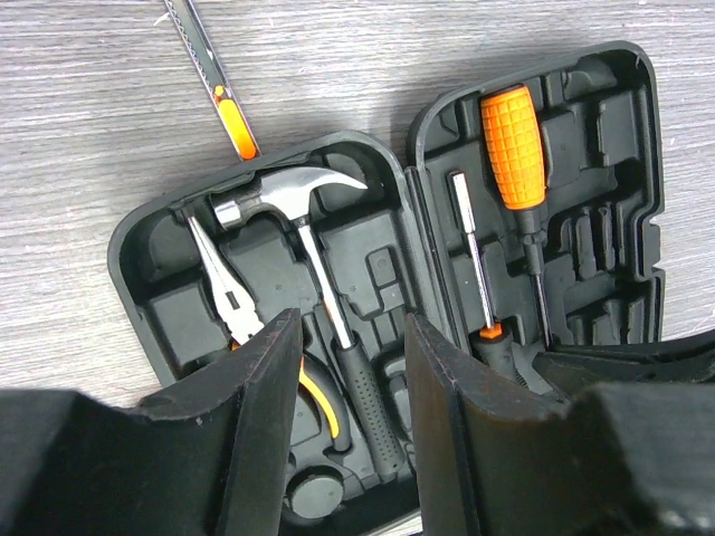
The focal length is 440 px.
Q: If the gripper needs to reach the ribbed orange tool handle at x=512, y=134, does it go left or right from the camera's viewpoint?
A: Right
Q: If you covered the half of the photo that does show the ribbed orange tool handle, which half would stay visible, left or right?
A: Left
